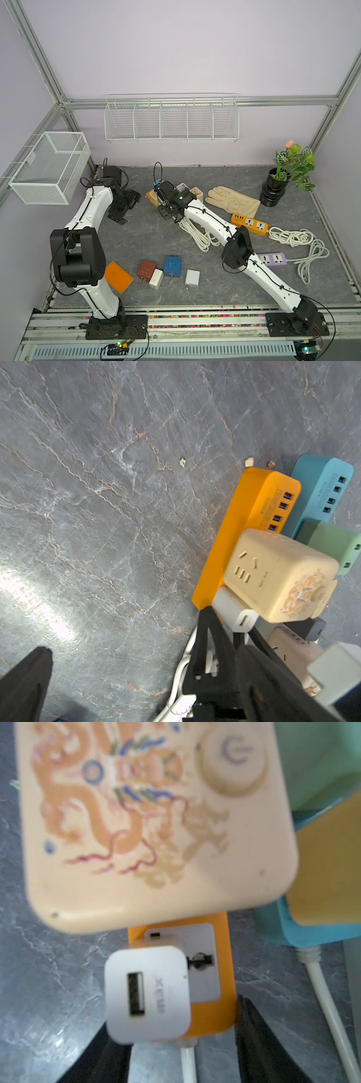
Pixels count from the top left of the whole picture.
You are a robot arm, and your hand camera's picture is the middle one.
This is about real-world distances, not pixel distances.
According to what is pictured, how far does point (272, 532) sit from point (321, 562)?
0.146 feet

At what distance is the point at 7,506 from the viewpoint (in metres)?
0.132

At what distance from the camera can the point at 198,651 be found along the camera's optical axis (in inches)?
7.70

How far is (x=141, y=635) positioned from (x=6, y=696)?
0.197 metres

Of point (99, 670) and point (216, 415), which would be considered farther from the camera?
point (99, 670)

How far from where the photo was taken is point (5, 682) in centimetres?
6.3

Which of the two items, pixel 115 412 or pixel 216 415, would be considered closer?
pixel 115 412

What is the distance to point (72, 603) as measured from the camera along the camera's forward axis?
0.612 feet

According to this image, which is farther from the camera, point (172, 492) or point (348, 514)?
point (348, 514)

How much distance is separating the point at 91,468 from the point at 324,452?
0.266 meters

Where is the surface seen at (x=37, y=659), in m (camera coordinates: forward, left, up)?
(0.077, 0.060, -0.047)

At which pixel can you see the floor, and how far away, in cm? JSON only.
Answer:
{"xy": [66, 486], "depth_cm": 14.8}

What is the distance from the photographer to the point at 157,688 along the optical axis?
304 mm

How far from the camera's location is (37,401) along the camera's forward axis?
12.1 centimetres

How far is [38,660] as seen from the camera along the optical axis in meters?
0.078

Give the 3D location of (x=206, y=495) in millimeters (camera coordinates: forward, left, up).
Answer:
(218, -24, 43)

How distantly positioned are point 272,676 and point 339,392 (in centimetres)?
28.7

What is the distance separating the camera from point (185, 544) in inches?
8.98
